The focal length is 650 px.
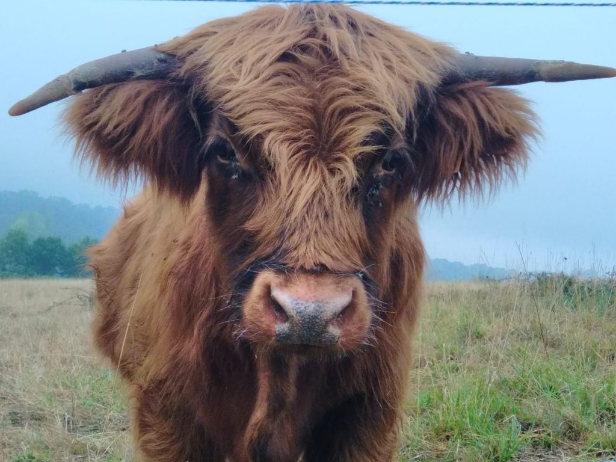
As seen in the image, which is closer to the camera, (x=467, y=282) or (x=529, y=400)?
(x=529, y=400)

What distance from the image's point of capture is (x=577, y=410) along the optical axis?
3.56m

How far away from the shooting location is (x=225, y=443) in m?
2.89

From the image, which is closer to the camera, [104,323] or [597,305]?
[104,323]

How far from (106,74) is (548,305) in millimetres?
4853

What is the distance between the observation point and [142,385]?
2.99 meters

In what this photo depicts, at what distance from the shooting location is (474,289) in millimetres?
7363

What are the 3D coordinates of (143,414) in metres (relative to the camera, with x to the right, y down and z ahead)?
(-0.76, 0.85, 2.99)

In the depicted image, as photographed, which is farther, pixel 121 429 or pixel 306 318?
pixel 121 429

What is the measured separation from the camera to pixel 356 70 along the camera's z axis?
234 centimetres

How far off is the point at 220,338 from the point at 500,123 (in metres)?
1.40

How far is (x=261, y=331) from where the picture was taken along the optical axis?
2008 millimetres

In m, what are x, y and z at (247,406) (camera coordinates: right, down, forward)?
(-0.26, 0.74, 2.73)

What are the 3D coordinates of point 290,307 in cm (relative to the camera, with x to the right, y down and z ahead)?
(-5, 22, 183)

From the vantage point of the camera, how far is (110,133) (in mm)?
2523

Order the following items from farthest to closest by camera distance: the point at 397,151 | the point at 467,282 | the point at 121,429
the point at 467,282
the point at 121,429
the point at 397,151

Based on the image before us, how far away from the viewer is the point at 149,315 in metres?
3.05

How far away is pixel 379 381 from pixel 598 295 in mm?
4244

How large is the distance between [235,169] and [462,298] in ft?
16.7

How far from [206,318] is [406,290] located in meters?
0.88

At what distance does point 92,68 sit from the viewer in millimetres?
2244

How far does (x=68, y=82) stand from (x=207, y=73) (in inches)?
19.3

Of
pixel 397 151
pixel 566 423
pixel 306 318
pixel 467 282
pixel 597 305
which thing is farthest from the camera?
pixel 467 282
